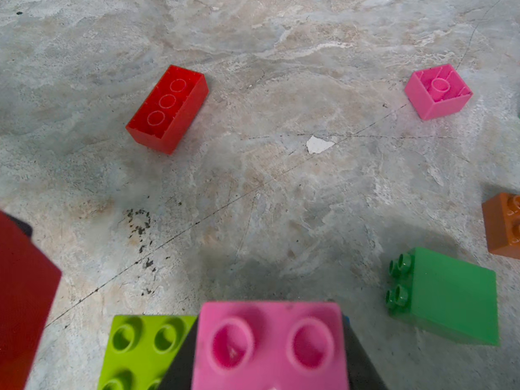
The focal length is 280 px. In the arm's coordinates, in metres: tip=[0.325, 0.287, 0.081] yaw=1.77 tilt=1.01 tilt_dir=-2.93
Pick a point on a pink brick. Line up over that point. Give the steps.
Pink brick: pixel (269, 354)
Spot straight below the gripper: (265, 316)
Offset right in the picture ~ 0.001 m
Offset up in the picture ~ -0.008 m
Picture right, in the arm's axes = (cos(yaw), sin(yaw)) = (cos(1.77), sin(1.77)) = (-0.198, 0.980)
Picture up, in the arm's axes = (-sin(yaw), cos(yaw)) = (-0.980, -0.198)
Move = offset right * picture right + offset up * picture up = 0.001 * (-0.198, 0.980) + (-0.008) * (-0.980, -0.198) = (0.008, 0.003) m
New position = tip + move = (0.325, 0.287) + (0.008, 0.003) = (0.333, 0.290) m
Distance to move = sqrt(0.008**2 + 0.003**2) = 0.009 m
Lined up before moving (within 0.02 m)? 0.009 < 0.02, so yes
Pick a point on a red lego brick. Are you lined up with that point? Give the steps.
Red lego brick: pixel (159, 124)
Spot straight below the gripper: (265, 316)
Offset right in the picture ~ -0.079 m
Offset up in the picture ~ 0.119 m
Picture right, in the arm's axes = (cos(yaw), sin(yaw)) = (cos(1.77), sin(1.77)) = (-0.198, 0.980)
Picture up, in the arm's axes = (-sin(yaw), cos(yaw)) = (-0.980, -0.198)
Move = offset right * picture right + offset up * picture up = -0.079 * (-0.198, 0.980) + 0.119 * (-0.980, -0.198) = (-0.101, -0.101) m
New position = tip + move = (0.325, 0.287) + (-0.101, -0.101) = (0.224, 0.186) m
Distance to move = sqrt((-0.101)**2 + (-0.101)**2) = 0.143 m
Lined up (within 0.02 m)? 0.143 >= 0.02, so no
